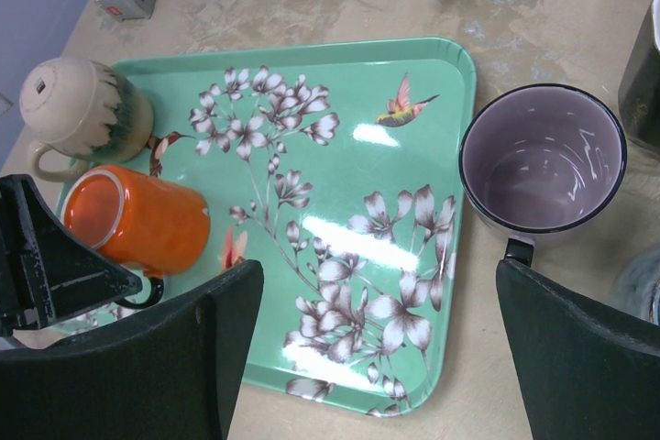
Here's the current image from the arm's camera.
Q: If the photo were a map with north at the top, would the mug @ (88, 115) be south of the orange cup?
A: no
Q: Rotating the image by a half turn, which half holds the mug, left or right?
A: right
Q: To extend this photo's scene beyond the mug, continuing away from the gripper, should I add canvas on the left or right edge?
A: left
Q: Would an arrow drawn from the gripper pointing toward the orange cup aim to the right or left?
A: left
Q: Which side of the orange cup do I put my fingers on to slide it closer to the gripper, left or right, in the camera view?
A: left
